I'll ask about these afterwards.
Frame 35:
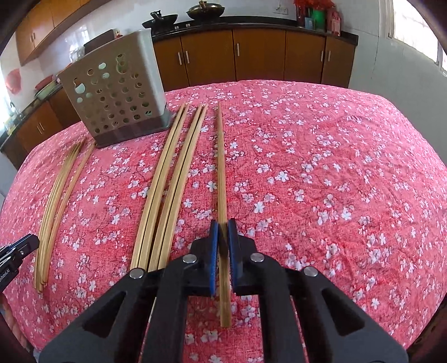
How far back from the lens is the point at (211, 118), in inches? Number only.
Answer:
8.9
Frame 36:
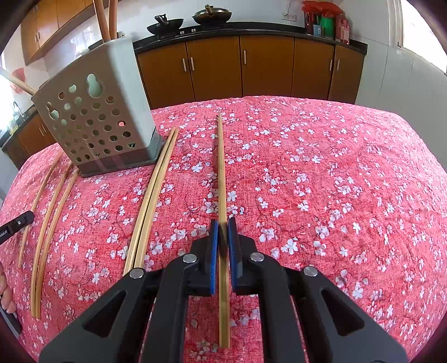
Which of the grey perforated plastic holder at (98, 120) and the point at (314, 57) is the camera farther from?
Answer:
point at (314, 57)
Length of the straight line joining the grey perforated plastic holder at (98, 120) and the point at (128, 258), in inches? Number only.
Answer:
5.3
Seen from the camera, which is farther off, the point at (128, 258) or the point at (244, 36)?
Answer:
point at (244, 36)
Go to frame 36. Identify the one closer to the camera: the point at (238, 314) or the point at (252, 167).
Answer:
point at (238, 314)
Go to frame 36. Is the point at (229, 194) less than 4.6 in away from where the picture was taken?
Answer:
nope
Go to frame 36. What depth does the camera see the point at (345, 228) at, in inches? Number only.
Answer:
4.4
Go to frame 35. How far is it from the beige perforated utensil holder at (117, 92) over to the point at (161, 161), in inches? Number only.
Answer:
4.3
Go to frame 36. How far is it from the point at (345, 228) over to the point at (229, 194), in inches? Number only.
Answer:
4.2
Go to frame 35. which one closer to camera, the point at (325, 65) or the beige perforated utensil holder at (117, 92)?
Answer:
beige perforated utensil holder at (117, 92)
